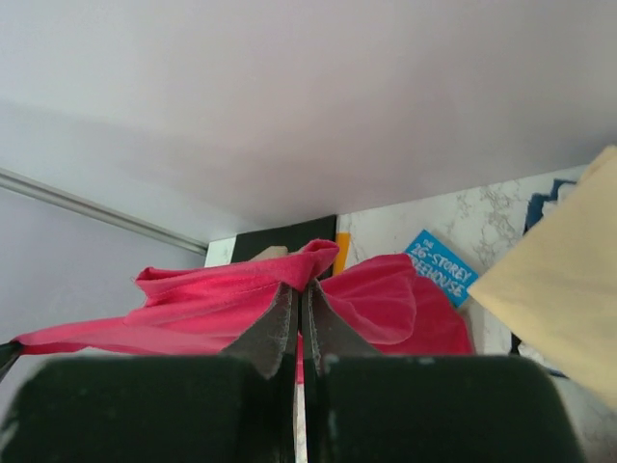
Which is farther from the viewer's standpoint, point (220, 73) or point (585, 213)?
point (220, 73)

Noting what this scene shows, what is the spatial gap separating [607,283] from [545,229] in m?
0.07

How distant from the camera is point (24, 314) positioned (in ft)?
2.50

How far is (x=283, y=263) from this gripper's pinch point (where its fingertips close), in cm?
1.3

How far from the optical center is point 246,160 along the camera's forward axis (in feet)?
1.96

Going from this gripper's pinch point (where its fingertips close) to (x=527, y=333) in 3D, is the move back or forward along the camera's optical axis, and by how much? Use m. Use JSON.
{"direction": "forward", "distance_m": 0.208}

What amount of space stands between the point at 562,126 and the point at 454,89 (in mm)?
145

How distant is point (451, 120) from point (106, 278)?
0.82 metres

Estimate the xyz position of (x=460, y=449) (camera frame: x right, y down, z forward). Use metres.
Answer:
(0.012, 0.017, 0.029)

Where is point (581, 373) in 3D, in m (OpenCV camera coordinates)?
(0.236, 0.121, 0.320)

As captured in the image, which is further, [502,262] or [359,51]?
[502,262]

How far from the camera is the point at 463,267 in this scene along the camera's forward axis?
52.6 centimetres

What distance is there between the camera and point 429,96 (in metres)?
0.41

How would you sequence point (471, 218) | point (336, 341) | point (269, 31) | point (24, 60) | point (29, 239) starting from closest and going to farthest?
point (336, 341), point (269, 31), point (24, 60), point (471, 218), point (29, 239)

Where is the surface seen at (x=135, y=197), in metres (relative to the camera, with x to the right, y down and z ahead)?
(-0.367, -0.075, 0.804)

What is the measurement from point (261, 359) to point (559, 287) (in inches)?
14.83

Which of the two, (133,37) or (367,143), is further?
(367,143)

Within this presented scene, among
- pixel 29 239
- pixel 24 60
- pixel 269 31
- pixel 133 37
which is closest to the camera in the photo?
pixel 269 31

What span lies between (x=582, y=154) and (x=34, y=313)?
1002 millimetres

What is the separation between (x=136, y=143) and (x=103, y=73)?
15.3 centimetres

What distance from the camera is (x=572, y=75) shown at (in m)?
0.36

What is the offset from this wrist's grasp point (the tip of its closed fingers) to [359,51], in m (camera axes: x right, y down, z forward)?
(0.053, -0.198, 0.219)

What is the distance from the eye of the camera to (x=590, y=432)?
40.3cm

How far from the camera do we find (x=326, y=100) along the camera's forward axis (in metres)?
0.44

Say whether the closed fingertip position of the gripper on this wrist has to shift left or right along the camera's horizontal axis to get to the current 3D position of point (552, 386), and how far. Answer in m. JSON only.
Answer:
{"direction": "right", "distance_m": 0.023}

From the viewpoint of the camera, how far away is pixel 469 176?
1.823 feet

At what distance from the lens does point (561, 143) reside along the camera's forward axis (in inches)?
18.02
